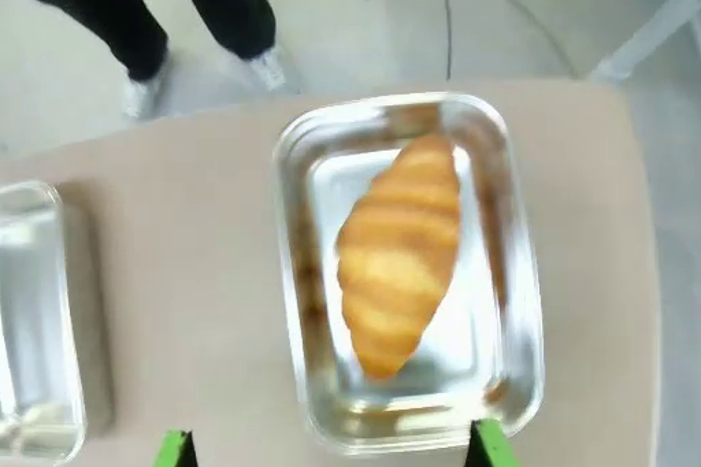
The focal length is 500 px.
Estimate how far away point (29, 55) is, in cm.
131.4
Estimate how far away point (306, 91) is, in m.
1.18
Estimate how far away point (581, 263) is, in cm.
28.3
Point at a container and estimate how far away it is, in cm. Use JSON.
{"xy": [511, 360], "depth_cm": 27.4}
